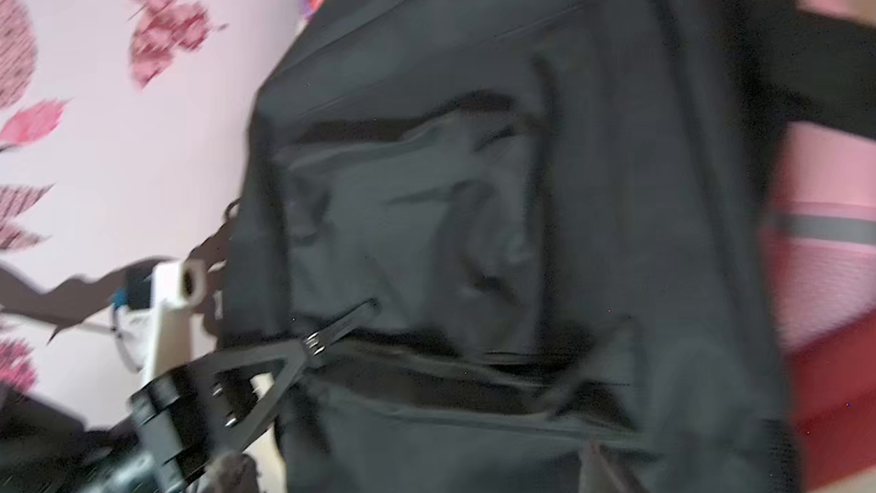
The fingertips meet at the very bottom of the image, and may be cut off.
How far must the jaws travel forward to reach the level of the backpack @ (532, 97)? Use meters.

0.159 meters

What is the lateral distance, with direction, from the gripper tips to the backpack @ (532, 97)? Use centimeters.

4.7 centimeters to the right

